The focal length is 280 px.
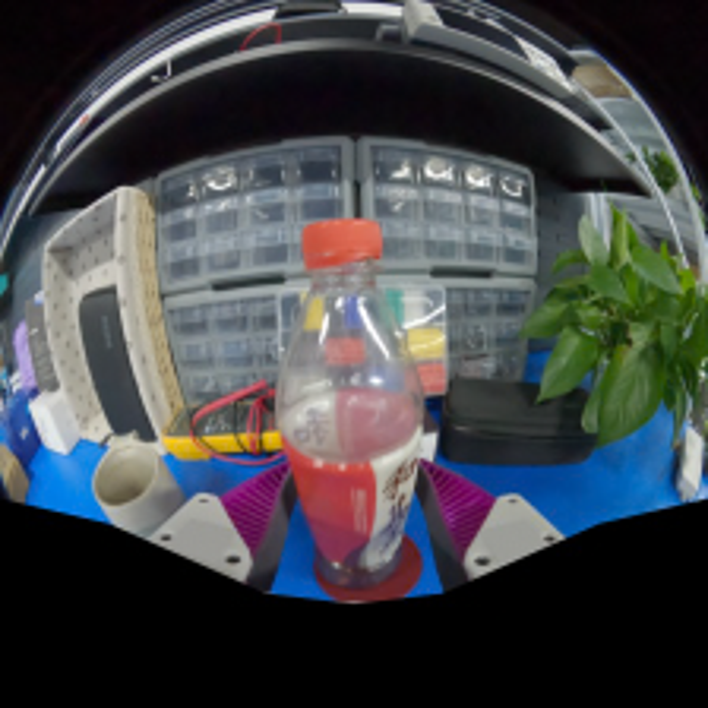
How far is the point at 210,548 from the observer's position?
0.198 ft

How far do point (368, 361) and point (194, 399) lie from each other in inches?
14.37

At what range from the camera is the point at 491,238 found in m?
0.327

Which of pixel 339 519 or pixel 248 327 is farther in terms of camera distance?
pixel 248 327

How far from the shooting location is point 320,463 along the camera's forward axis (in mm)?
94

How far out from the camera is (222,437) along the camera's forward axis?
0.928 feet

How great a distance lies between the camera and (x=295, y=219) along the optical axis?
30.5 cm

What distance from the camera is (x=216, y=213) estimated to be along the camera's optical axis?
287 mm

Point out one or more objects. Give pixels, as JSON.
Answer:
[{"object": "smooth blue tabletop", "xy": [586, 491]}]

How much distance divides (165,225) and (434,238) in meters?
0.361

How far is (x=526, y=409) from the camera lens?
0.826 feet

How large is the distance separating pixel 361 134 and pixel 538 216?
0.416m

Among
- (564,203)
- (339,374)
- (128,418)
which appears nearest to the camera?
(339,374)

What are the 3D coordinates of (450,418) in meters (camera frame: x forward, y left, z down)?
(0.266, -0.097, 0.068)

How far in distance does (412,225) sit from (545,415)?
27.3cm

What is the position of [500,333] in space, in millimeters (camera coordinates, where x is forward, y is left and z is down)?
(377, -220, -29)

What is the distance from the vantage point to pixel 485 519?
0.078 meters

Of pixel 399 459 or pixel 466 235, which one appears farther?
pixel 466 235
